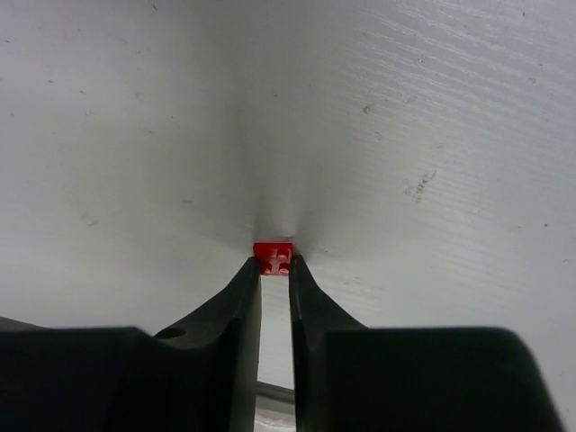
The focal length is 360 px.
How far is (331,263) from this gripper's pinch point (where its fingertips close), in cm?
2.3

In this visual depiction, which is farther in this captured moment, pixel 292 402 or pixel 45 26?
pixel 292 402

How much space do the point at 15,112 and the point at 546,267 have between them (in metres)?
0.205

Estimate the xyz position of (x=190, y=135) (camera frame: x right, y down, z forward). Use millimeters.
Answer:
(-34, -28, 121)

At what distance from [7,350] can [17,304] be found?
8.14 inches

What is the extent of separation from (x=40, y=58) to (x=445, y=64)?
0.123 meters

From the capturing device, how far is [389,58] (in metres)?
0.100

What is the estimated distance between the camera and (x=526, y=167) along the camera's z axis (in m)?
0.114

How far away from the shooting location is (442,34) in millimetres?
95

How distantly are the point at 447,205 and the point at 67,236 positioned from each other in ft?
0.522

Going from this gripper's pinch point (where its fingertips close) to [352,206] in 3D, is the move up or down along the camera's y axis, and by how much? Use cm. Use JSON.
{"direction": "up", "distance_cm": 2.4}

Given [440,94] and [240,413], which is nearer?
[240,413]

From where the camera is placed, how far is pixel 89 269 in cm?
17.0

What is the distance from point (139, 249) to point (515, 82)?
152mm

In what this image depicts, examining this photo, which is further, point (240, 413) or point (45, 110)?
point (45, 110)

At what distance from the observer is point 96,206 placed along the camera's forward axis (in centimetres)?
14.5

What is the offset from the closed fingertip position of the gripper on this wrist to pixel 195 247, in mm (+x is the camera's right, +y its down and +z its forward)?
(-35, -7, 4)

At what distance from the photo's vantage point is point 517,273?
0.464ft

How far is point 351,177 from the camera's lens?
0.124 m

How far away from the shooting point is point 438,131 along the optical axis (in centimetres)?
11.1

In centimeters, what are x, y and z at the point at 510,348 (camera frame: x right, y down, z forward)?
(2.1, 1.2, 3.3)

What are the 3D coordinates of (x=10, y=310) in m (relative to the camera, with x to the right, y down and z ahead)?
(-0.158, 0.052, 0.199)

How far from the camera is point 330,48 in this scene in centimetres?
10.0

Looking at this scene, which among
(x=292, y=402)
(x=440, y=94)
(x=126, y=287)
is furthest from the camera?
(x=292, y=402)

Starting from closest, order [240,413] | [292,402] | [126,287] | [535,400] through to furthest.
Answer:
[535,400], [240,413], [126,287], [292,402]

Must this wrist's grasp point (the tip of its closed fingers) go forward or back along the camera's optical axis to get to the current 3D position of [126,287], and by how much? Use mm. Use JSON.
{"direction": "forward", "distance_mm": 26}
